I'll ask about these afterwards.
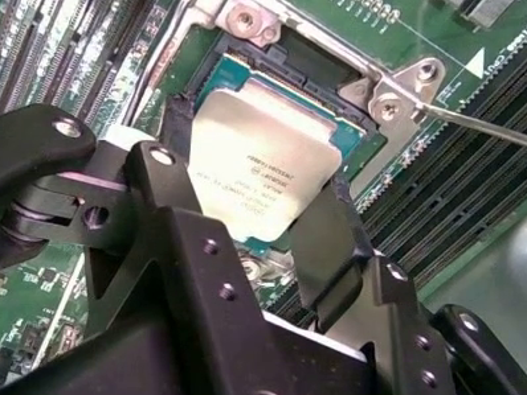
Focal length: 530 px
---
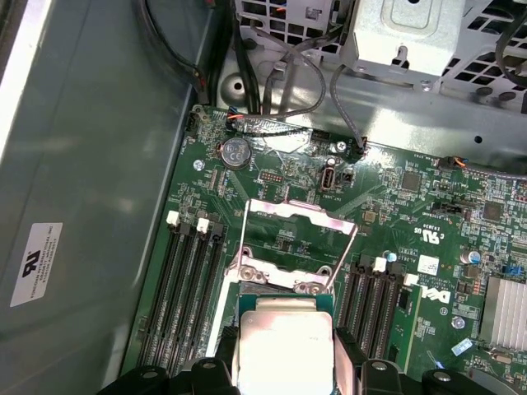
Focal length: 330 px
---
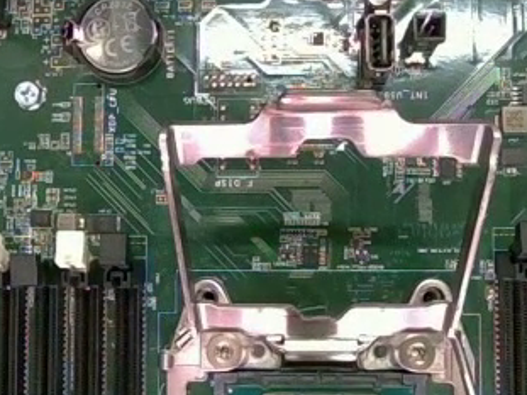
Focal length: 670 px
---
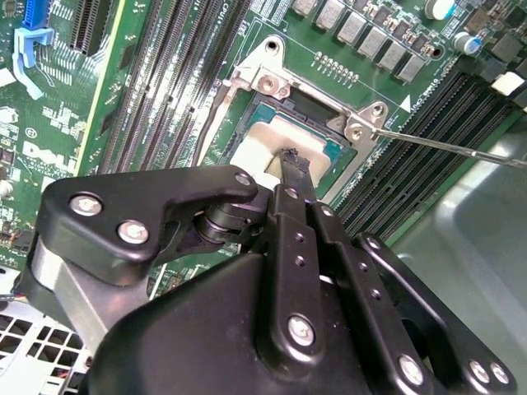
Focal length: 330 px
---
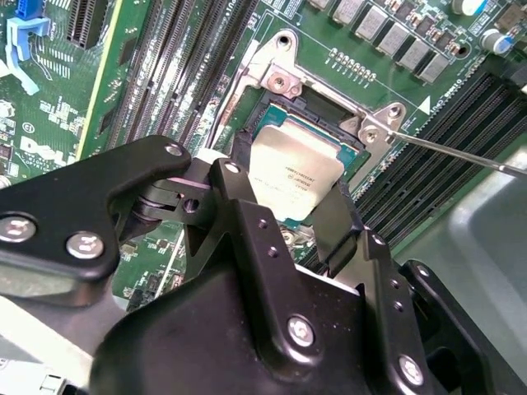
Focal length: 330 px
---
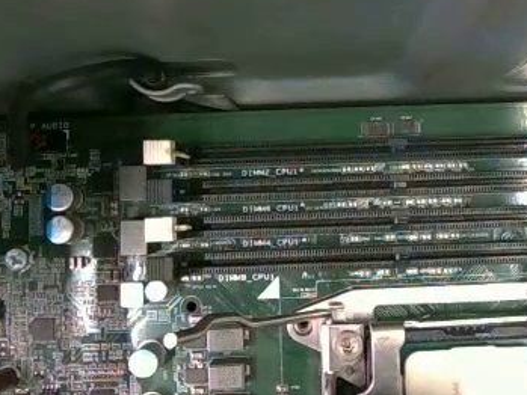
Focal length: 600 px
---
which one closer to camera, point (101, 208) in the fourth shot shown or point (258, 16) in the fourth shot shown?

In the comparison between point (101, 208) in the fourth shot shown and point (258, 16) in the fourth shot shown, the closer to the camera is point (101, 208) in the fourth shot shown.

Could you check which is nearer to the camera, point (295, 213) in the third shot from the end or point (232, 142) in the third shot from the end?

In the comparison between point (295, 213) in the third shot from the end and point (232, 142) in the third shot from the end, the closer to the camera is point (295, 213) in the third shot from the end.

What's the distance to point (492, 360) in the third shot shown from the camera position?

The depth at point (492, 360) in the third shot shown is 6.4 in.

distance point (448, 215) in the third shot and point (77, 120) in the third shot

The distance of point (448, 215) in the third shot from point (77, 120) in the third shot is about 3.8 in.

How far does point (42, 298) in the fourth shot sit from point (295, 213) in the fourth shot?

The segment joining point (295, 213) in the fourth shot and point (42, 298) in the fourth shot has a length of 3.0 in.

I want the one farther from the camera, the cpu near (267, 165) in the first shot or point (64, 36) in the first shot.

Ranking the cpu near (267, 165) in the first shot and point (64, 36) in the first shot by depth, the farther comes out as the cpu near (267, 165) in the first shot.

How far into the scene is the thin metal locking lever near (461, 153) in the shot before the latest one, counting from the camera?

From the look of it, the thin metal locking lever near (461, 153) in the shot before the latest one is 4.3 in from the camera.

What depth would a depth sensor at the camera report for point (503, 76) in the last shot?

Along the camera's viewing axis, point (503, 76) in the last shot is 5.9 in out.

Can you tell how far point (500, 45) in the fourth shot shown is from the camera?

The estimated depth of point (500, 45) in the fourth shot shown from the camera is 5.1 in.

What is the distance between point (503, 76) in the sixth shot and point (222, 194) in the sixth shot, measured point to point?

The vector from point (503, 76) in the sixth shot to point (222, 194) in the sixth shot has a length of 3.3 in.

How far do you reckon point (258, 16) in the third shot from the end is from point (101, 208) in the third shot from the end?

Point (101, 208) in the third shot from the end lies at a distance from point (258, 16) in the third shot from the end of about 3.8 in.

